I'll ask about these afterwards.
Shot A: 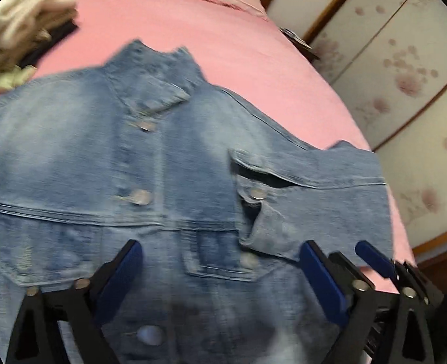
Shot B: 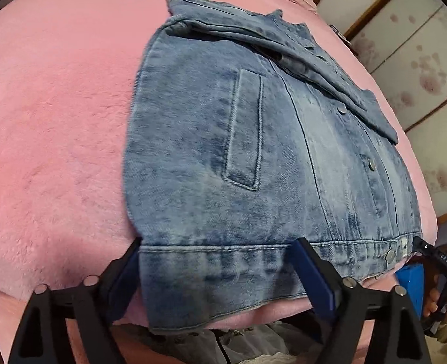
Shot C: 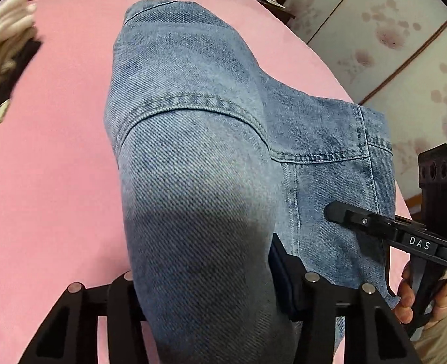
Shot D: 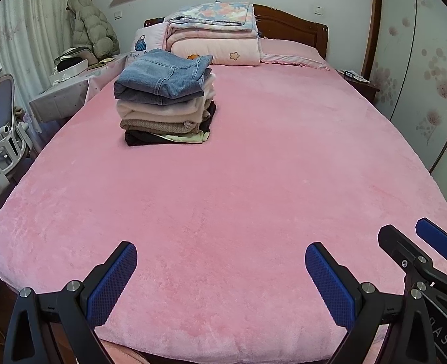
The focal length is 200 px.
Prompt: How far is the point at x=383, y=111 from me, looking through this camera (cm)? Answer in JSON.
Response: {"estimate_cm": 139.9}

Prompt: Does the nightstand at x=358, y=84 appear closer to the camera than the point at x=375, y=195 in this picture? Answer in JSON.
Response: {"estimate": false}

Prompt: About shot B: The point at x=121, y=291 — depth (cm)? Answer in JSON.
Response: {"estimate_cm": 6.5}

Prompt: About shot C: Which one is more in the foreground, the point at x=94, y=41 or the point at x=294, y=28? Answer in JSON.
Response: {"estimate": "point at x=94, y=41"}

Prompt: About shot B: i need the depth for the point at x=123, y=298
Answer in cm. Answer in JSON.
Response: {"estimate_cm": 6.5}

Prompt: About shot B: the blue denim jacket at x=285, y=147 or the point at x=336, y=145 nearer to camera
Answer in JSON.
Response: {"estimate": "blue denim jacket at x=285, y=147"}

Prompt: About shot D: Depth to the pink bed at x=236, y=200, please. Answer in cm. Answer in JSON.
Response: {"estimate_cm": 42.9}

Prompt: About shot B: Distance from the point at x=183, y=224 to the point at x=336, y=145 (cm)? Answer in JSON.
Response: {"estimate_cm": 18.0}

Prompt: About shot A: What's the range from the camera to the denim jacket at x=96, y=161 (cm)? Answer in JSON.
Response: {"estimate_cm": 14.8}

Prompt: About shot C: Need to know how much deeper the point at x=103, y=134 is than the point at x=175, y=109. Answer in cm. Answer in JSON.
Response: {"estimate_cm": 14.5}

